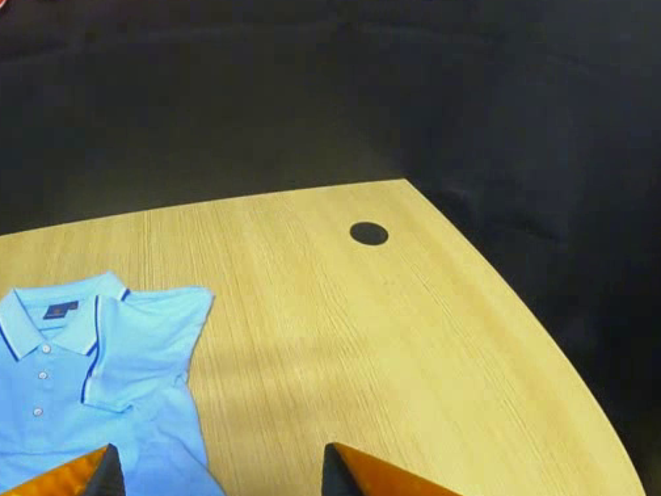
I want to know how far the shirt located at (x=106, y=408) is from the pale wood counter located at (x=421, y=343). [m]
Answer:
~0.301 m
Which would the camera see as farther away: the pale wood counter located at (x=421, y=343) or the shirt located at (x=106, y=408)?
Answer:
The farther one is the pale wood counter.
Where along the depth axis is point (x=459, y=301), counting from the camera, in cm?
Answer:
The depth is 46.2 cm.
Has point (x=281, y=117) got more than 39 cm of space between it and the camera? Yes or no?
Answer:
Yes.
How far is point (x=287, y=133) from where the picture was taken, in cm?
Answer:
Close to 54.6 cm.
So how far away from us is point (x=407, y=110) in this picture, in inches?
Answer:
Looks like 22.4 in.
